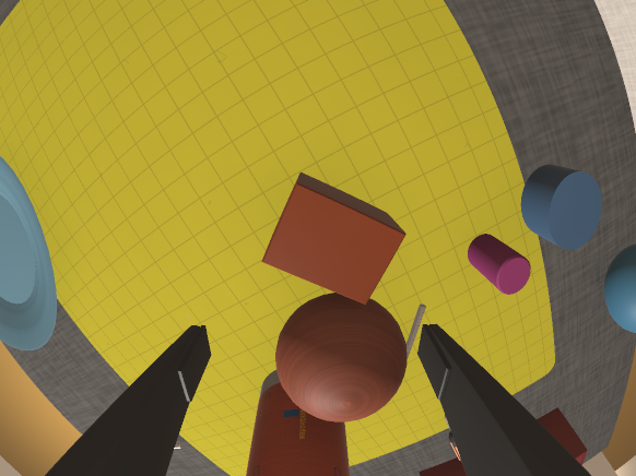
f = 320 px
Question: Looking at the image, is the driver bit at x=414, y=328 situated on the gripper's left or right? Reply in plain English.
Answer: Right, that's it.

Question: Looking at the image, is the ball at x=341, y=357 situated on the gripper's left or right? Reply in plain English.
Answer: Right, that's it.

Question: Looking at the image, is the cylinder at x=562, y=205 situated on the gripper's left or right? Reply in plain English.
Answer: Right, that's it.

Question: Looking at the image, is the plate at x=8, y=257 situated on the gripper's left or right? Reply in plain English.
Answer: Left, that's it.

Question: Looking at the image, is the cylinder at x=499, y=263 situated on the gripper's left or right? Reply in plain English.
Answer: Right, that's it.

